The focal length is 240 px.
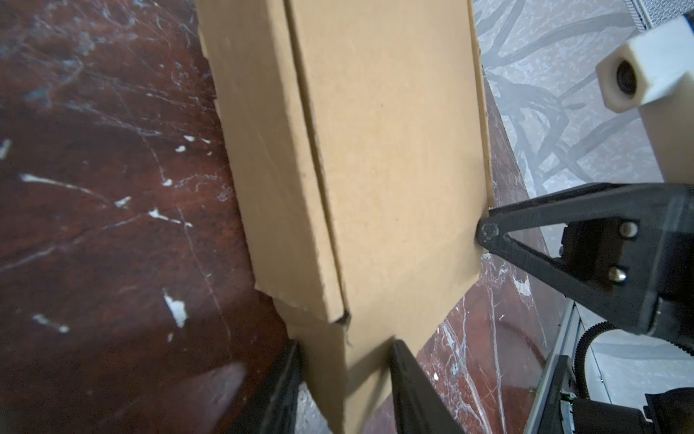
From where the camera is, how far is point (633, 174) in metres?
0.423

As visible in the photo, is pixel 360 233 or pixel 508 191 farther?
pixel 508 191

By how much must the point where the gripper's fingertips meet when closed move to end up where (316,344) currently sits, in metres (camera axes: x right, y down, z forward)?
(-0.009, -0.010, -0.011)

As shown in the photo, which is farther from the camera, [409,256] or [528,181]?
[528,181]

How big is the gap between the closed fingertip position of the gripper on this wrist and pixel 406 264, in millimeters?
41

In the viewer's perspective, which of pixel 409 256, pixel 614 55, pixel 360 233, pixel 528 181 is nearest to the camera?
pixel 360 233

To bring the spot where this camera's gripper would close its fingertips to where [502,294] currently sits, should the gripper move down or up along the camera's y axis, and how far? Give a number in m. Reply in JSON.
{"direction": "down", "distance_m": 0.030}

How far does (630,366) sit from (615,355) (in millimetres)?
22

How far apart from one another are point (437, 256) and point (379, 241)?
0.048 metres

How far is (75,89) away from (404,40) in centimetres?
11.9

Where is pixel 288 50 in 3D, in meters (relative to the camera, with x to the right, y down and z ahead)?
(-0.014, -0.039, 0.061)

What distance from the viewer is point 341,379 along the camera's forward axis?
0.077 metres

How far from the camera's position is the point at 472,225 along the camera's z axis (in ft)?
0.499

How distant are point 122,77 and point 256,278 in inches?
3.43

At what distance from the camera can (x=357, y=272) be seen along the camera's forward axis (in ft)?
0.250

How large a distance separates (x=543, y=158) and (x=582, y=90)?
0.414 ft

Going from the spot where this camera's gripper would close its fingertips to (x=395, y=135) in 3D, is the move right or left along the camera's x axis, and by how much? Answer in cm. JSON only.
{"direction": "right", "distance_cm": 2.0}

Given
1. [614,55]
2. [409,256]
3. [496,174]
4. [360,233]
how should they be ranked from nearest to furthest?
[360,233], [409,256], [614,55], [496,174]

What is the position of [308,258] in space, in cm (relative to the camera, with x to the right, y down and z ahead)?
(-1.1, 1.1, 7.0)

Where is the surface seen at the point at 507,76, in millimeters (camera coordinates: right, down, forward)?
(360, -291, 543)

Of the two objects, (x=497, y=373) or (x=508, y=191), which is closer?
(x=497, y=373)

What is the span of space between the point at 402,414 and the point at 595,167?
603 mm

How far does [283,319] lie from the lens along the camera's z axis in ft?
0.338

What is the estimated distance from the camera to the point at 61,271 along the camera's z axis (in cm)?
6.9

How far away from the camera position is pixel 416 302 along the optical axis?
105mm

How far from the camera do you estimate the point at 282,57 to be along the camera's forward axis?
60 millimetres

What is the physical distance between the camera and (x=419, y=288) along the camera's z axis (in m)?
0.105
